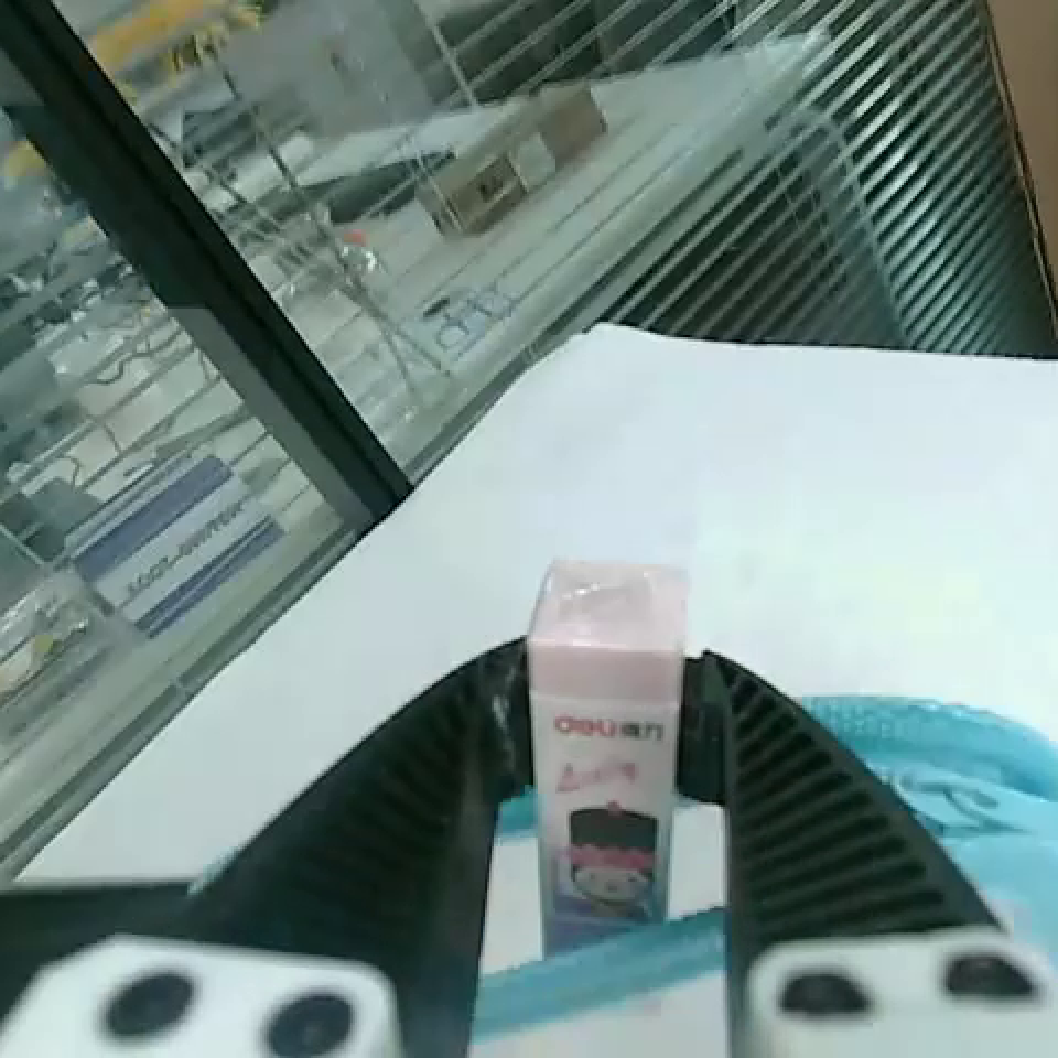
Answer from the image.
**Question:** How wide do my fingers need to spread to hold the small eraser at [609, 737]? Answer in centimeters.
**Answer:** 1.9 centimeters.

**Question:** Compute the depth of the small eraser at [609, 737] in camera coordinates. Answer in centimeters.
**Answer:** 13.1 centimeters.

